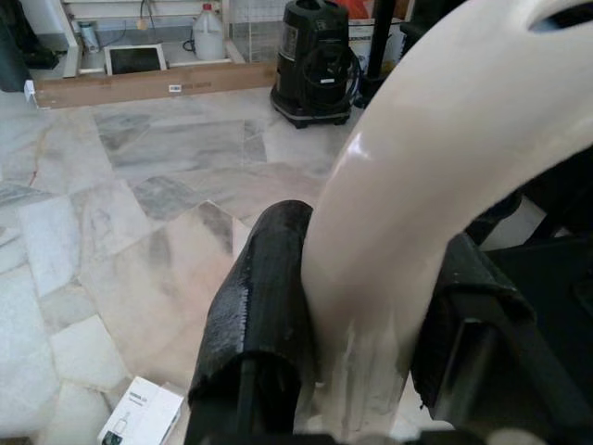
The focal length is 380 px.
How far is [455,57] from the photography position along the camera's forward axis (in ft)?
0.237

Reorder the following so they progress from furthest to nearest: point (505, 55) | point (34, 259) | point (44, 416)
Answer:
point (34, 259), point (44, 416), point (505, 55)

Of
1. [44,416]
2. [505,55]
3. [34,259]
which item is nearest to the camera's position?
[505,55]

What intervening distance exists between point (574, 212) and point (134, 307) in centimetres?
107.5

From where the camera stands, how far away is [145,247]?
1.045 metres

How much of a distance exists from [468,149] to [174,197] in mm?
1203

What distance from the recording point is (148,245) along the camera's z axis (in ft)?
3.455

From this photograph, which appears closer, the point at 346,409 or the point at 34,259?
the point at 346,409

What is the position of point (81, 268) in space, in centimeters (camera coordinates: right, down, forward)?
(-56.8, 13.0, 98.4)

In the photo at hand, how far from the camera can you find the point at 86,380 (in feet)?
2.601

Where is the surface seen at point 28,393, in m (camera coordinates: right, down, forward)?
(-0.551, 0.357, 0.771)

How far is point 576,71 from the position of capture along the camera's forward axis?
0.063 meters

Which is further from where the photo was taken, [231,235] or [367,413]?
[231,235]

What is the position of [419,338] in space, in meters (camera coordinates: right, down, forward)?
(0.023, 0.023, 0.071)

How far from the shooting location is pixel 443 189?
0.256 feet

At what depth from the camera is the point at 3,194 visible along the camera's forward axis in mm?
1159

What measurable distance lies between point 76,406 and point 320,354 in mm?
895

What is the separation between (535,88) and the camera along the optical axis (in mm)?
65

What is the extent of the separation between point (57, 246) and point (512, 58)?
1195mm

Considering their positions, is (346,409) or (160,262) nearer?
(346,409)

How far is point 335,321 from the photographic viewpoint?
65mm

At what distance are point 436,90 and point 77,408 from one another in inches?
36.34
